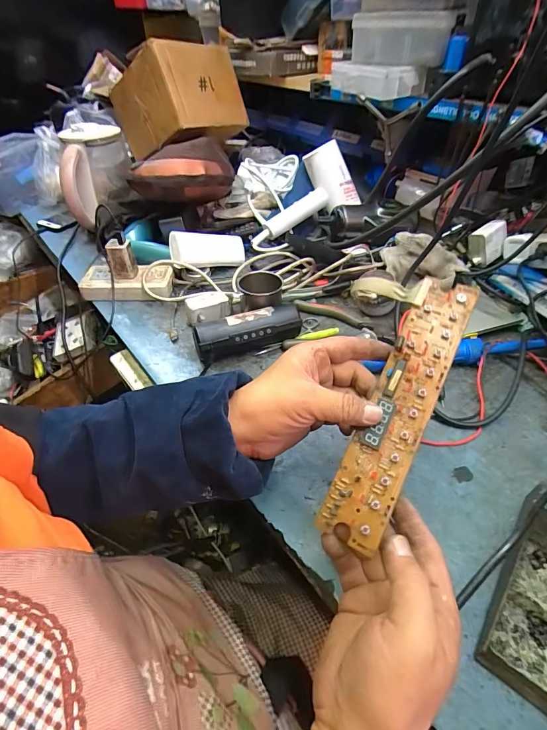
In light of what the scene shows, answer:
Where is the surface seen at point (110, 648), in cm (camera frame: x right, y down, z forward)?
(-9.0, 15.7, 20.6)

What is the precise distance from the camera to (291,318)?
53.4 cm

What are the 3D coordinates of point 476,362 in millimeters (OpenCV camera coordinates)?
(277, -3, 507)

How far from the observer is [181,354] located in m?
0.545

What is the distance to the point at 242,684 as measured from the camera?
1.034 ft

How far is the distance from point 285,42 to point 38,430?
35.62 inches

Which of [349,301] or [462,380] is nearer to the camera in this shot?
[462,380]

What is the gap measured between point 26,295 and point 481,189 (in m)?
1.067

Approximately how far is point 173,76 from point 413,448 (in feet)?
2.846

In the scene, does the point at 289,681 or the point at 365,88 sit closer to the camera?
the point at 289,681

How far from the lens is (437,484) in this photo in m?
0.389

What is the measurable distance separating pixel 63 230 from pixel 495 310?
0.923 m

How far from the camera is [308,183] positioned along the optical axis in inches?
30.80

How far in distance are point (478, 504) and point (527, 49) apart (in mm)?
544

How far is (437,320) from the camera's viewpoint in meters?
0.343

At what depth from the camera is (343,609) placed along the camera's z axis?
28.8 centimetres

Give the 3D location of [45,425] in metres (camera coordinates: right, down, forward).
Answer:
(-0.213, 0.057, 0.348)

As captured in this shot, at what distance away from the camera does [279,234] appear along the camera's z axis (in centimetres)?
73.9

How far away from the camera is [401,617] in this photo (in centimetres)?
22.3

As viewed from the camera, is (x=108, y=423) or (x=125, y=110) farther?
(x=125, y=110)

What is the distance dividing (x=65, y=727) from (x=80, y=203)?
2.821ft

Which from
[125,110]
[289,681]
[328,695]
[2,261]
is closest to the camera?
[328,695]

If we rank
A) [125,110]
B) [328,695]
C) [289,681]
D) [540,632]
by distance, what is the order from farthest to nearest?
[125,110] → [289,681] → [540,632] → [328,695]
